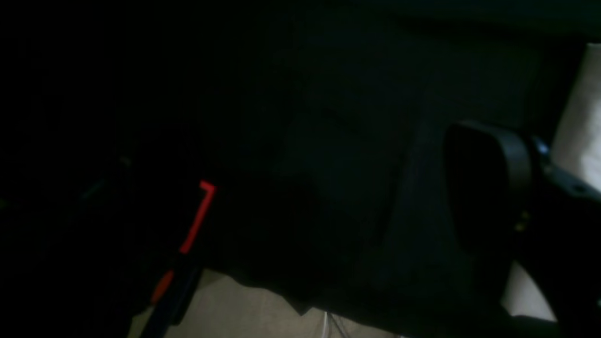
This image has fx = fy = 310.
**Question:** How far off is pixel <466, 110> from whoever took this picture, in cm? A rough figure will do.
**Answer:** Its depth is about 22 cm.

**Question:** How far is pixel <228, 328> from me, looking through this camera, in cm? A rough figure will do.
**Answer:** Estimated at 98 cm.

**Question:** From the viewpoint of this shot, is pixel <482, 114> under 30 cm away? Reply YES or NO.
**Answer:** YES

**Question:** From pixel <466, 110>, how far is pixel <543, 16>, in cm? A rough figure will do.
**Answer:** Roughly 10 cm in a straight line.

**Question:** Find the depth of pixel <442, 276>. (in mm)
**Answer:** It's about 224 mm away.

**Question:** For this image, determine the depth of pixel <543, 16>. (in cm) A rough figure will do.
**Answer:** Maybe 22 cm.

